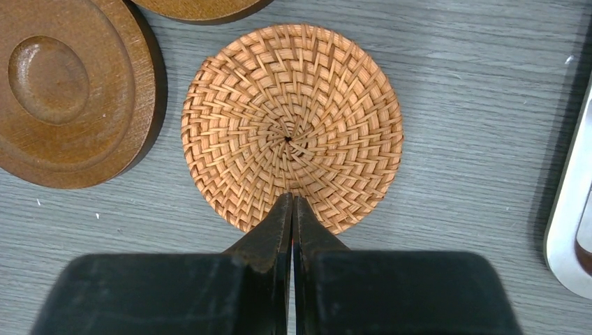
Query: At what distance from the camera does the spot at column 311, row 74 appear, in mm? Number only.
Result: 136
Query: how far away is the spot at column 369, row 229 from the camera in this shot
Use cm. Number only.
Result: 16.2
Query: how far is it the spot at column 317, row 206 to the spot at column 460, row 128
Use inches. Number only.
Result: 3.1
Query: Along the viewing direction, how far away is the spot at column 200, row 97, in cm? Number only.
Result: 14.3
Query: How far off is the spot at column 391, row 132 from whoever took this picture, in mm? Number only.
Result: 139
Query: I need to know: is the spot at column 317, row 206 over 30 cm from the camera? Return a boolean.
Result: false
